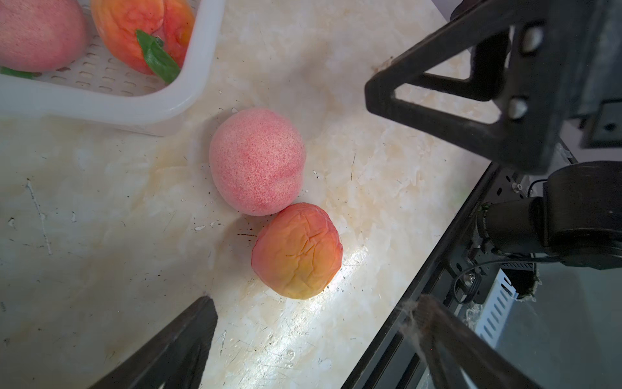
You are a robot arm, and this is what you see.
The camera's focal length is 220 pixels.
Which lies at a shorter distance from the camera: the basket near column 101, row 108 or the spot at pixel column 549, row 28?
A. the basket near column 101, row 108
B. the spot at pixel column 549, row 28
B
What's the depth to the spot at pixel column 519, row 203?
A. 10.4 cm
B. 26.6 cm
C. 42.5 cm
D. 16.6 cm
B
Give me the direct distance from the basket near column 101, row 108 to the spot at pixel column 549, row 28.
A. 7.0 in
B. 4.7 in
A
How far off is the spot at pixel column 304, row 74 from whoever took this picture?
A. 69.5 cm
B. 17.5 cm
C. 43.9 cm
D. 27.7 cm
D
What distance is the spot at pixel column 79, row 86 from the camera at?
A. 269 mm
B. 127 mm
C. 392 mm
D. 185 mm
D
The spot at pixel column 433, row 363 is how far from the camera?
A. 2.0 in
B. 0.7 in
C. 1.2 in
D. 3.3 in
D
